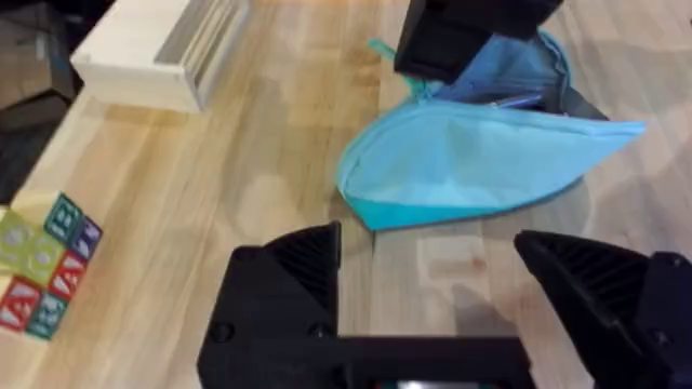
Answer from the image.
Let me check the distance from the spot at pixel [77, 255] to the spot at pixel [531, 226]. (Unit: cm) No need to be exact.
36 centimetres
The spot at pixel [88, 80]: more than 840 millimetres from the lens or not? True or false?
false
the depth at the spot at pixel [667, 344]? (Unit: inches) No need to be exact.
4 inches
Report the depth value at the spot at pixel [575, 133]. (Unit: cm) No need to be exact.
26 centimetres
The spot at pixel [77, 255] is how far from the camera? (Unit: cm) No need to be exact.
30 centimetres
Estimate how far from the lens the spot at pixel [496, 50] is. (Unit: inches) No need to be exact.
13 inches
